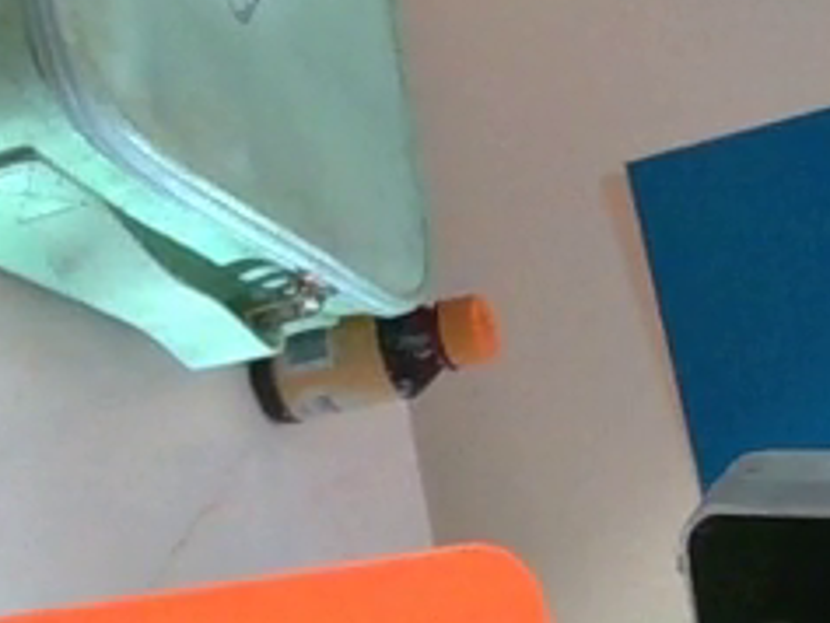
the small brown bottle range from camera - 22.4 inches
